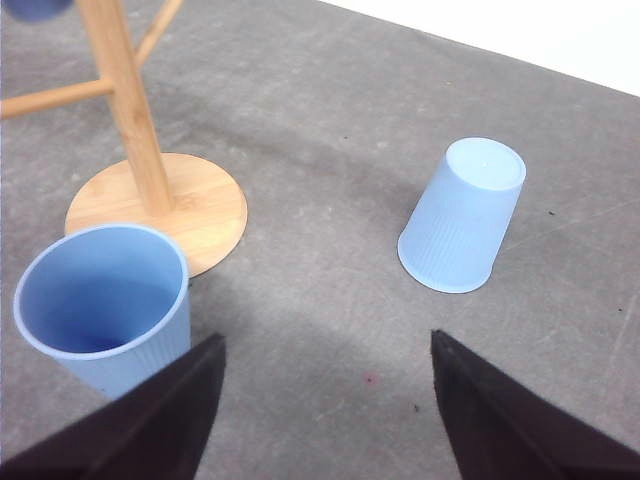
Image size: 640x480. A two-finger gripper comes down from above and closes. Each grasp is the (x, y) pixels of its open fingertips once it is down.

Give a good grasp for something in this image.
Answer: [[415, 178], [524, 222]]

